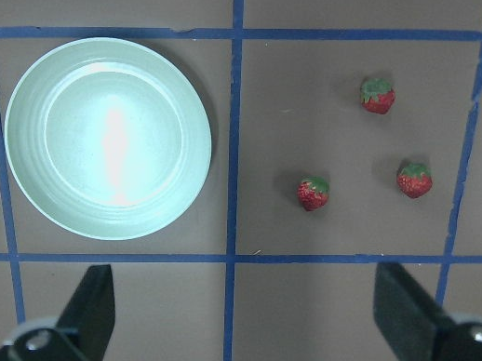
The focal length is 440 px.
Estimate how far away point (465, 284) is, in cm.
49.2
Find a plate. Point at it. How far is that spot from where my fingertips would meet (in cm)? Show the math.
Where the fingertips would meet: pixel (243, 271), depth ≈ 15.9 cm
Plate: pixel (108, 132), depth ≈ 43.4 cm
Forward = object depth − fingertip depth = 43.4 − 15.9 = 27.5 cm
Right of the fingertips ≈ -11.5 cm
Down from the fingertips ≈ -7.2 cm
Straight-line distance = √(forward² + right² + down²) = √(27.5² + (-11.5)² + (-7.2)²) = 30.7 cm
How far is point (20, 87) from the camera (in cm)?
40.2
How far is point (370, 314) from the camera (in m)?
0.503
